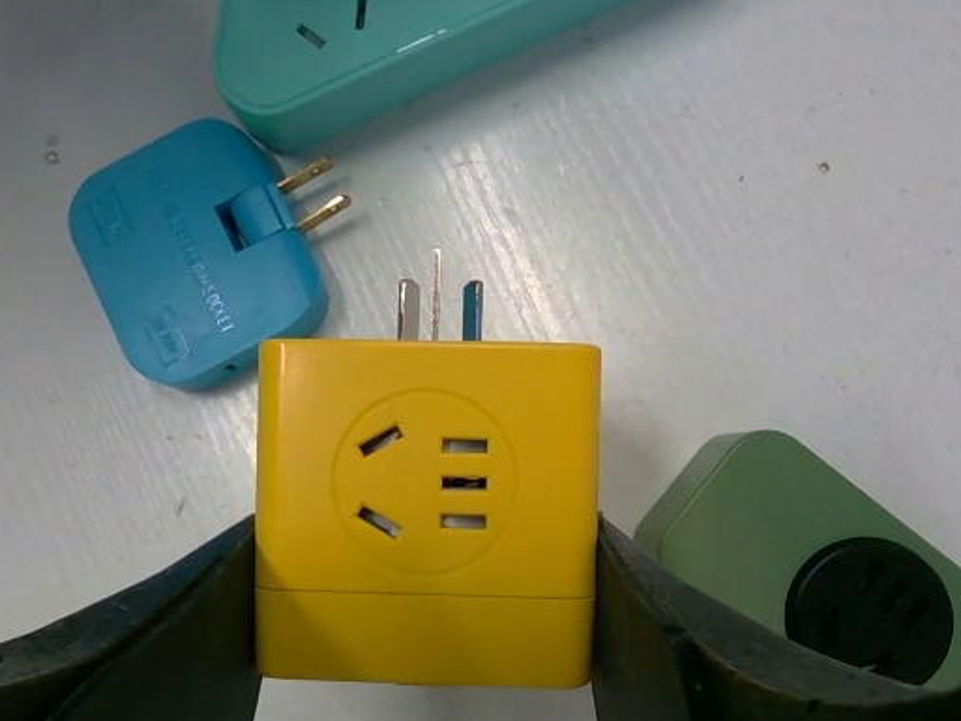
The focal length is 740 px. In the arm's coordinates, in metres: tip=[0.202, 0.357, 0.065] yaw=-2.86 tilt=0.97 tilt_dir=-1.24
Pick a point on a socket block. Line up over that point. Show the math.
Socket block: pixel (428, 472)
Going straight down, the gripper lands at: (427, 533)
Offset right in the picture ≈ 0.003 m
Offset up in the picture ≈ 0.012 m
Picture right, in the arm's axes = (cos(yaw), sin(yaw)) = (cos(-2.86), sin(-2.86)) = (-0.961, -0.278)
Picture up, in the arm's axes = (-sin(yaw), cos(yaw)) = (0.278, -0.961)
Move = offset right * picture right + offset up * picture up = 0.003 * (-0.961, -0.278) + 0.012 * (0.278, -0.961) = (0.000, -0.012) m
Target = tip + move = (0.202, 0.357) + (0.000, -0.012) = (0.202, 0.345) m
Distance to move = sqrt(0.000^2 + (-0.012)^2) = 0.012 m
Lined up already (within 0.02 m)? 0.012 < 0.02, so yes
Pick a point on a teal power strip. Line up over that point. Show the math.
Teal power strip: pixel (308, 66)
Going straight down, the gripper lands at: (427, 533)
Offset right in the picture ≈ -0.033 m
Offset up in the picture ≈ 0.115 m
Picture right, in the arm's axes = (cos(yaw), sin(yaw)) = (cos(-2.86), sin(-2.86)) = (-0.961, -0.278)
Picture up, in the arm's axes = (-sin(yaw), cos(yaw)) = (0.278, -0.961)
Move = offset right * picture right + offset up * picture up = -0.033 * (-0.961, -0.278) + 0.115 * (0.278, -0.961) = (0.064, -0.101) m
Target = tip + move = (0.202, 0.357) + (0.064, -0.101) = (0.266, 0.256) m
Distance to move = sqrt(0.064^2 + (-0.101)^2) = 0.120 m
Lined up already (within 0.02 m)? 0.120 >= 0.02, so no
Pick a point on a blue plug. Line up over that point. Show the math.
Blue plug: pixel (186, 229)
Going straight down, the gripper lands at: (427, 533)
Offset right in the picture ≈ -0.071 m
Offset up in the picture ≈ 0.080 m
Picture right, in the arm's axes = (cos(yaw), sin(yaw)) = (cos(-2.86), sin(-2.86)) = (-0.961, -0.278)
Picture up, in the arm's axes = (-sin(yaw), cos(yaw)) = (0.278, -0.961)
Move = offset right * picture right + offset up * picture up = -0.071 * (-0.961, -0.278) + 0.080 * (0.278, -0.961) = (0.090, -0.057) m
Target = tip + move = (0.202, 0.357) + (0.090, -0.057) = (0.292, 0.300) m
Distance to move = sqrt(0.090^2 + (-0.057)^2) = 0.107 m
Lined up already (within 0.02 m)? 0.107 >= 0.02, so no
